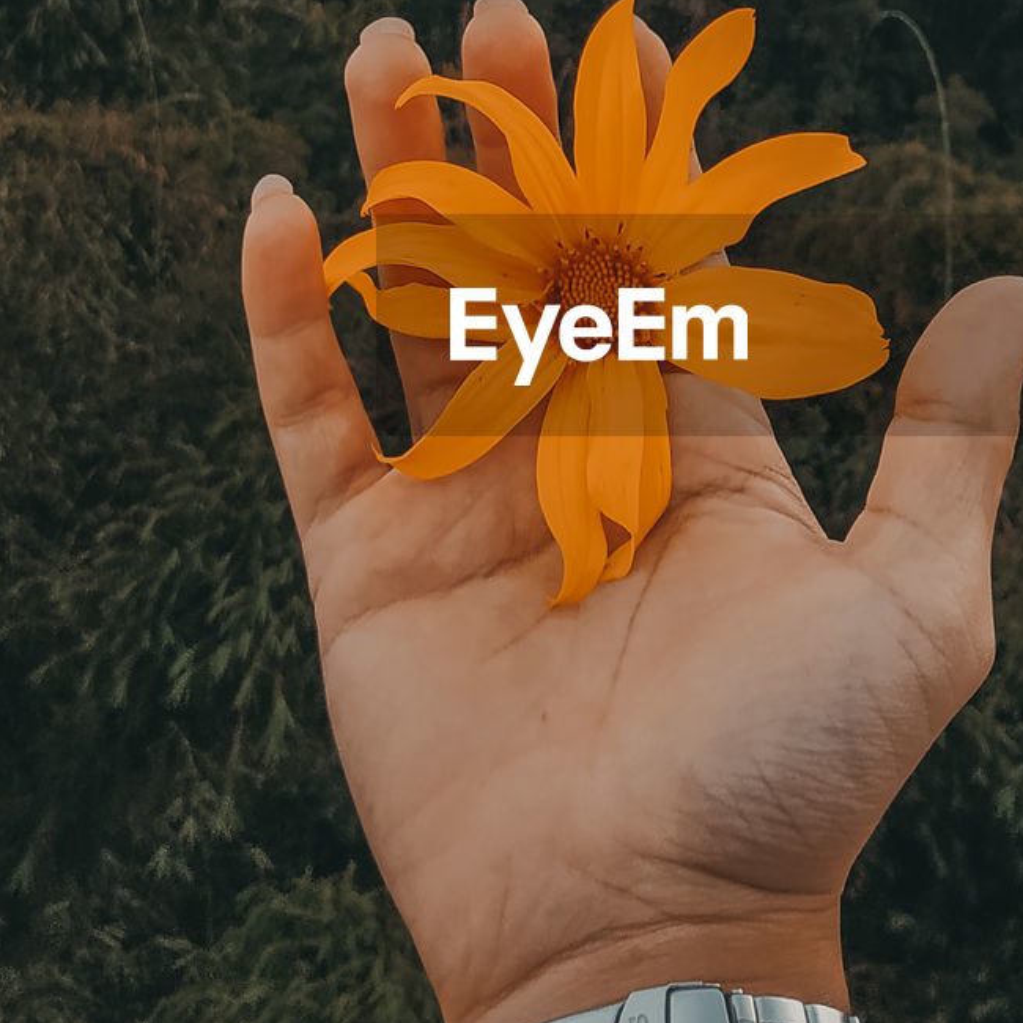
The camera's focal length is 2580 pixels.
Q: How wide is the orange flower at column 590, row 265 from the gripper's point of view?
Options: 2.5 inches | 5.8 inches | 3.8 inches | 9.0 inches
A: 3.8 inches
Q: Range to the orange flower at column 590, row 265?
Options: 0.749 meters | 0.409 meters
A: 0.409 meters
